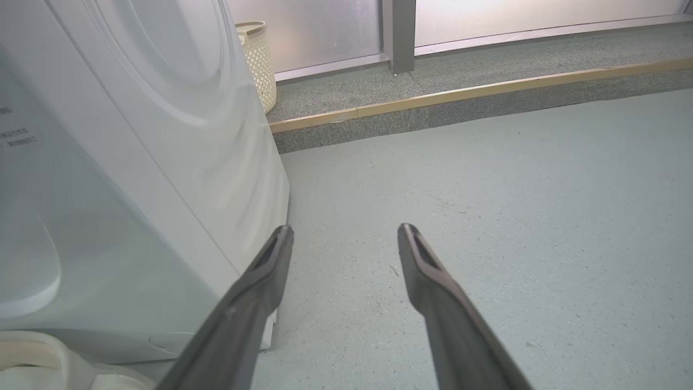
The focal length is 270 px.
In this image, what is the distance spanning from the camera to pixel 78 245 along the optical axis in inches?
9.41

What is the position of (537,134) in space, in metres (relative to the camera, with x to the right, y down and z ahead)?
(0.645, -0.200, 0.862)

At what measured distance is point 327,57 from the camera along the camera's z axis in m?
1.07

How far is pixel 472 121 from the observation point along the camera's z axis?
963mm

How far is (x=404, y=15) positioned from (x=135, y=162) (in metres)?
0.98

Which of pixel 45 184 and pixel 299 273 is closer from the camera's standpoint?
pixel 45 184

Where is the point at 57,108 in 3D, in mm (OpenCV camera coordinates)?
(-186, -57, 165)

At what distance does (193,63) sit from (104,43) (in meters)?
0.13

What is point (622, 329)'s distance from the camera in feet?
1.39

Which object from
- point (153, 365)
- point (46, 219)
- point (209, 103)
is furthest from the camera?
point (153, 365)

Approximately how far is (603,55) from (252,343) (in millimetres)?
1473

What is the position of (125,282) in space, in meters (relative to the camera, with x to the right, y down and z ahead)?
(-0.238, 0.096, 0.284)

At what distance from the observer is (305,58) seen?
1.06 meters

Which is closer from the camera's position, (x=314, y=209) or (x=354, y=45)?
(x=314, y=209)

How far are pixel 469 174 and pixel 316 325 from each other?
22.89 inches

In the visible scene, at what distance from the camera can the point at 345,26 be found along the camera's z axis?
1.00m

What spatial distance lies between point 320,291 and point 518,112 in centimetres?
94.8

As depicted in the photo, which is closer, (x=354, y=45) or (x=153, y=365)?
(x=153, y=365)

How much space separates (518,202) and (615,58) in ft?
2.71

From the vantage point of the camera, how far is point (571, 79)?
894 millimetres

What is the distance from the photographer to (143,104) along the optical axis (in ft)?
0.79

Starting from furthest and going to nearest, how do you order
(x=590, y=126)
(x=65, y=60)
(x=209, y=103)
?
(x=590, y=126), (x=209, y=103), (x=65, y=60)

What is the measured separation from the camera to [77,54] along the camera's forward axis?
0.588ft
